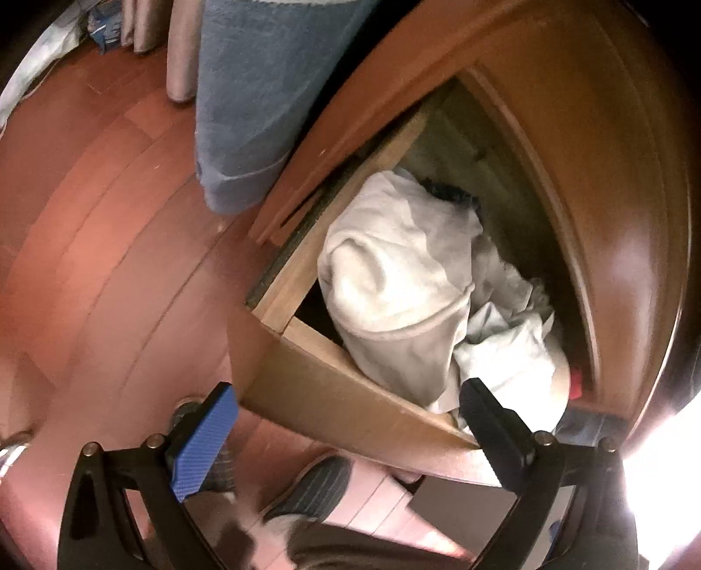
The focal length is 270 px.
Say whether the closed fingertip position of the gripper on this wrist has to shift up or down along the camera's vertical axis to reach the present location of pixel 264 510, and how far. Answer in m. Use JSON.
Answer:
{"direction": "down", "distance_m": 0.361}

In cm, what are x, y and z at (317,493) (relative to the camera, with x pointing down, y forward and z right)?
(32.6, 37.4, -5.0)

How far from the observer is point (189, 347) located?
34.4 cm

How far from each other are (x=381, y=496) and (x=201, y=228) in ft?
1.999

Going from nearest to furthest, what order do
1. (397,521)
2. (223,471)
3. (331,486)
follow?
(223,471) → (331,486) → (397,521)

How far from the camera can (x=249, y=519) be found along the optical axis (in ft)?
1.202

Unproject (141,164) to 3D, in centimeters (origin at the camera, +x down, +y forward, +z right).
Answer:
(-21.7, 30.0, -32.8)

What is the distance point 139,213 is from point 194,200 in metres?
0.093

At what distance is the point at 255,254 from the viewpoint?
388 millimetres

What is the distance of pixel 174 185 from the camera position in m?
0.328

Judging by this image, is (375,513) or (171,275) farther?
(375,513)

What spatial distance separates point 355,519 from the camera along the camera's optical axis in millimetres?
438

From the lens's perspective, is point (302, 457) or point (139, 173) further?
point (302, 457)

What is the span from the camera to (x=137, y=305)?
30.9 cm

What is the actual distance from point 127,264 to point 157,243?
5.7cm

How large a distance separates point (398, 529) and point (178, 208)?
32.22 inches

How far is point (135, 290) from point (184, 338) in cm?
10.6

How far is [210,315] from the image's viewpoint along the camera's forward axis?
35.9cm

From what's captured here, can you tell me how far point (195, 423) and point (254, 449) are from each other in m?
0.386

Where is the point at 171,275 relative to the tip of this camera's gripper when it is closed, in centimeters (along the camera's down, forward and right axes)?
(-7.1, 20.2, -25.4)

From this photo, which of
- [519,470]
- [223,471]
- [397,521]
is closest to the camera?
[519,470]

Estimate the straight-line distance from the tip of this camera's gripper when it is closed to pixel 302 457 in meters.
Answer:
0.375

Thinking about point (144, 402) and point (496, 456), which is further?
point (144, 402)

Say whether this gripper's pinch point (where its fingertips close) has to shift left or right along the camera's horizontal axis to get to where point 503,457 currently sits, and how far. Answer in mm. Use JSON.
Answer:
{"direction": "right", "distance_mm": 49}

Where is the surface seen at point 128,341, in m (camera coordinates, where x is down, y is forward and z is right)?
(0.061, 0.301, -0.323)

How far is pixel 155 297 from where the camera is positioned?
0.322 m

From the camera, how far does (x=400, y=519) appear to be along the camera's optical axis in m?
0.490
